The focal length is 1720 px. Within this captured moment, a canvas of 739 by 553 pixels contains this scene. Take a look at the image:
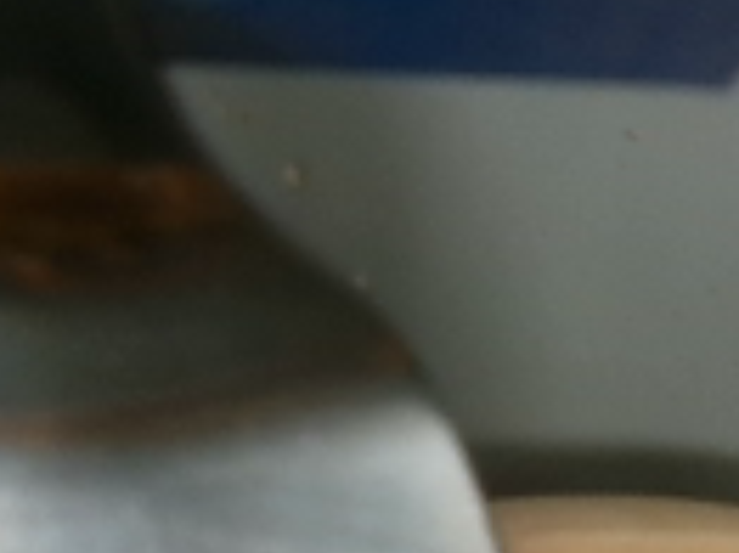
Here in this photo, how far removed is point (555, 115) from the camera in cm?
13.8

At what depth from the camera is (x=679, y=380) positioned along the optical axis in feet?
0.48

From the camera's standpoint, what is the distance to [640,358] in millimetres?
146

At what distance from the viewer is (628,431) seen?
147 mm

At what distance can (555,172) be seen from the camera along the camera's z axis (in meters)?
0.14

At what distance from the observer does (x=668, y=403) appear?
0.15 m

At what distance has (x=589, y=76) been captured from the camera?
0.13m

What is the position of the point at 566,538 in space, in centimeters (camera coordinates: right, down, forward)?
(1.5, 2.0, 12.8)

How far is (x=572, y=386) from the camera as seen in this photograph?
0.14 m

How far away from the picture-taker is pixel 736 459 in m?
0.15
